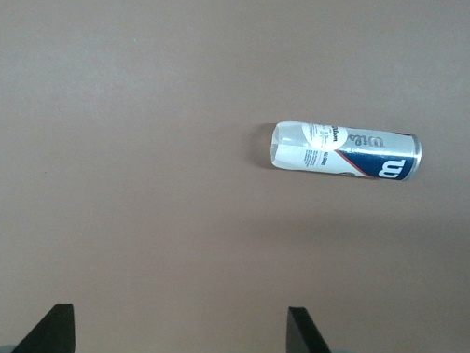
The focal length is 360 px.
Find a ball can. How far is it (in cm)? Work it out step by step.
Position in the image: (344, 151)
Endpoints: (344, 173), (348, 127)
Size in pixels = sqrt((348 - 344)**2 + (173 - 127)**2) = 46 px
Actual size ~ 7.1 cm
Depth = focal length * actual size / size in pixels = 360 * 7.1 / 46 = 55.6 cm
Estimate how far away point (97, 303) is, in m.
0.679
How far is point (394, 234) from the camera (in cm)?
63.9
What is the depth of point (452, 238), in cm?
63.8
